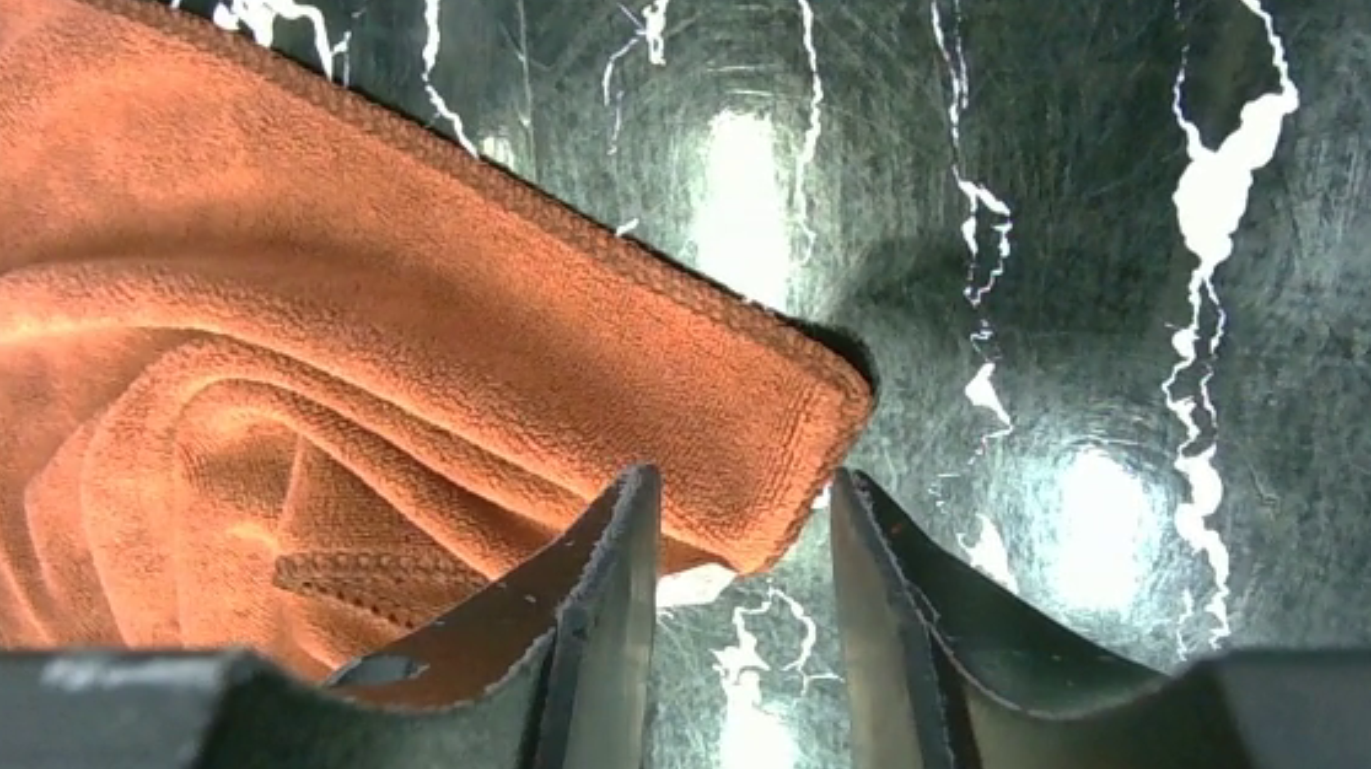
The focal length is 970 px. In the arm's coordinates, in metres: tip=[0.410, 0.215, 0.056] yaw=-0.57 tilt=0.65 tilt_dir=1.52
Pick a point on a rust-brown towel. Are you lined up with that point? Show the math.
Rust-brown towel: pixel (298, 369)
Where the gripper would land if lowered straight down: (816, 410)
Error right in the image ≈ -0.107 m
Error up in the image ≈ 0.002 m
Image right, in the arm's axes = (cos(yaw), sin(yaw)) = (cos(-0.57), sin(-0.57)) = (0.842, -0.540)
Image up, in the arm's axes = (-sin(yaw), cos(yaw)) = (0.540, 0.842)
Move = error right × image right + error up × image up = -0.107 × (0.842, -0.540) + 0.002 × (0.540, 0.842) = (-0.089, 0.059) m
New position = tip + move = (0.410, 0.215) + (-0.089, 0.059) = (0.321, 0.274) m
Distance to move = √((-0.089)² + 0.059²) = 0.107 m
Lined up (within 0.02 m)? 0.107 ≥ 0.02, so no
